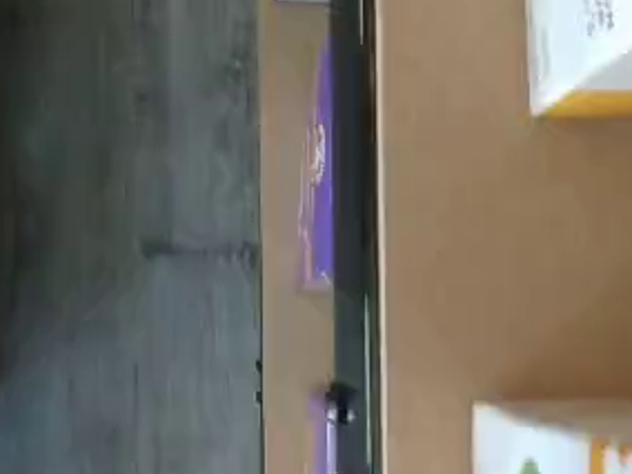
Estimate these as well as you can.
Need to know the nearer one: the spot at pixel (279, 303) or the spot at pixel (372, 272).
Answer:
The spot at pixel (372, 272).
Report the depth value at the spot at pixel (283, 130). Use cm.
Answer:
92 cm.
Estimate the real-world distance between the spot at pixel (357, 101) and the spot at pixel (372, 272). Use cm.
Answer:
4 cm.
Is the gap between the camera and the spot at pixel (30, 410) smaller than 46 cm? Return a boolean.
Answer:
False
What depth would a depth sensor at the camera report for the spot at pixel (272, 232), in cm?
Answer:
92 cm.
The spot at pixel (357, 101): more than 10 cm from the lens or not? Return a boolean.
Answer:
True
